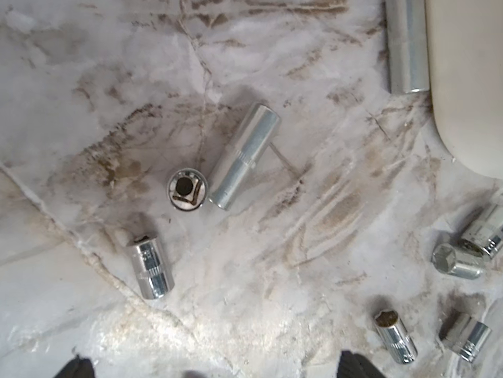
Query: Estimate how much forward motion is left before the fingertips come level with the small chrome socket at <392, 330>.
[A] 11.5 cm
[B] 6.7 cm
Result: B
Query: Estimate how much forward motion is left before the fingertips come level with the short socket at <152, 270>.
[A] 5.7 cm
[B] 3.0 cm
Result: A
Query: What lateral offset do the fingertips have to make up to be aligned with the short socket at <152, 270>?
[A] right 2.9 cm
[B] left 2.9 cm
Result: B
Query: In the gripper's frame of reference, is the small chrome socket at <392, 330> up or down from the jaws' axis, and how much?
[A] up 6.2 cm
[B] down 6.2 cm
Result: B
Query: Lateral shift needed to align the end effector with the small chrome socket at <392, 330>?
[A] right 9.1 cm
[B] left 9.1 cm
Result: A
